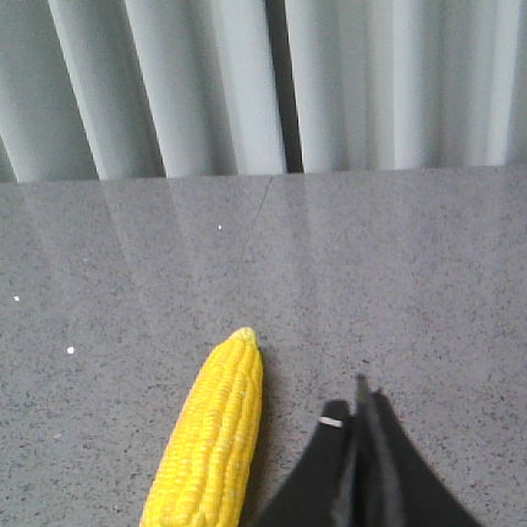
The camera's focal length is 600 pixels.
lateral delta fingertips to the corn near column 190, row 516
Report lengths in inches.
3.1 in to the left
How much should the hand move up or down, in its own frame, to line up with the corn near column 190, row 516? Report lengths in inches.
5.3 in down
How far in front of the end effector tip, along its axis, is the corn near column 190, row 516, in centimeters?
About 13.1 cm
